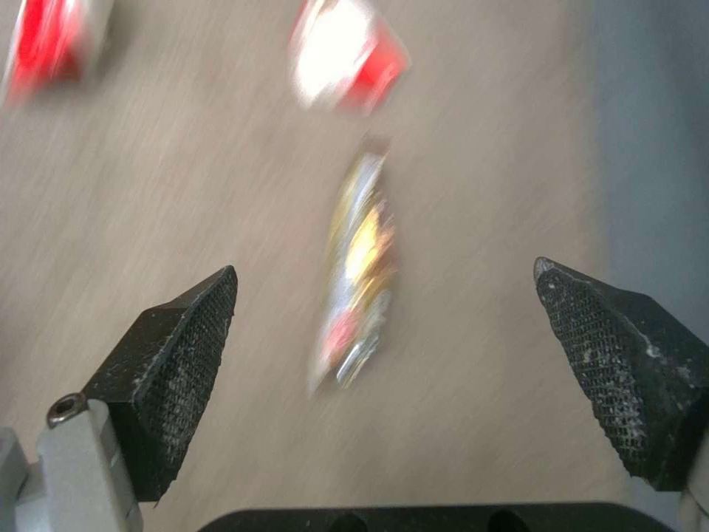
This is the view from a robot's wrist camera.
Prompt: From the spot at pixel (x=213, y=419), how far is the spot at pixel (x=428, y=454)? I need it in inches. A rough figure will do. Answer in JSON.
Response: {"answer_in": 9}

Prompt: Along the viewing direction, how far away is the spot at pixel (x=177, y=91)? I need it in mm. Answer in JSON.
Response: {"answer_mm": 484}

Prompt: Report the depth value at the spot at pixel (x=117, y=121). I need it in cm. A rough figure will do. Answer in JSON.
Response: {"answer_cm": 45}

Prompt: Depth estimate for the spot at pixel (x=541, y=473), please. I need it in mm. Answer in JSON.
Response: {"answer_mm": 389}

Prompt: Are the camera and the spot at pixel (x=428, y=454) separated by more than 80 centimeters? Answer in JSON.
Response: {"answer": false}

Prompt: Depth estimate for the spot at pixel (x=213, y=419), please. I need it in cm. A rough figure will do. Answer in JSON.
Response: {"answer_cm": 35}

